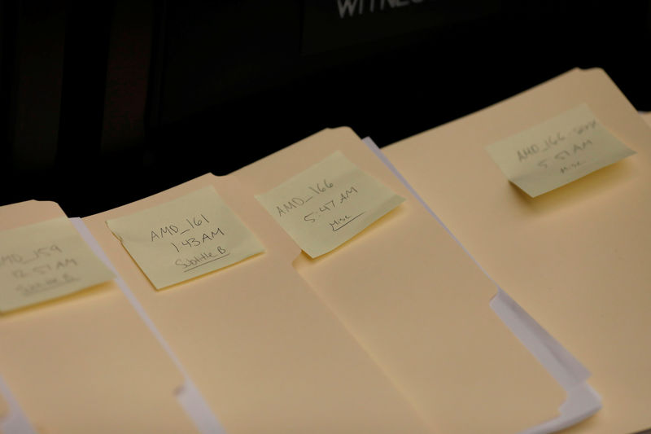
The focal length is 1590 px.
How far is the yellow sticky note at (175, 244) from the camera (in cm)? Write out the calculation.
Endpoints: (106, 221), (263, 250)
Physical size ≈ 10.9 cm
Apparent size = √((263 - 106)² + (250 - 221)²) = 160 px
Distance from the camera = focal length · physical size / apparent size = 1590 · 10.9 / 160 = 108.3 cm
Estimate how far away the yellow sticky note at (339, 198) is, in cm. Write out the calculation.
Endpoints: (289, 236), (374, 176)
Physical size ≈ 7.3 cm
Apparent size = √((374 - 289)² + (236 - 176)²) = 104 px
Distance from the camera = focal length · physical size / apparent size = 1590 · 7.3 / 104 = 111.6 cm
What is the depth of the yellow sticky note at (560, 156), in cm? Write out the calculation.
Endpoints: (487, 148), (634, 153)
Physical size ≈ 11.0 cm
Apparent size = √((634 - 487)² + (153 - 148)²) = 147 px
Distance from the camera = focal length · physical size / apparent size = 1590 · 11.0 / 147 = 119.0 cm
